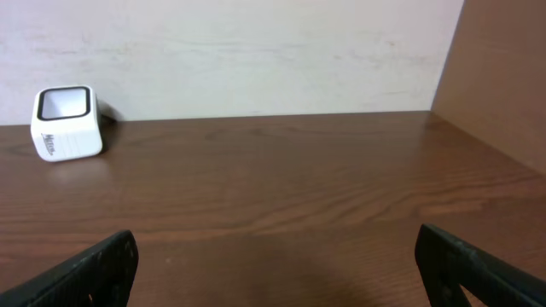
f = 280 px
how far forward along the approach axis is the scanner seen at (64, 124) relative to the finger tips
Answer: 314 millimetres from the fingertips.
For alignment with the scanner seen at (64, 124), is a rightward move of the end effector required? (Y/N)
Answer: N
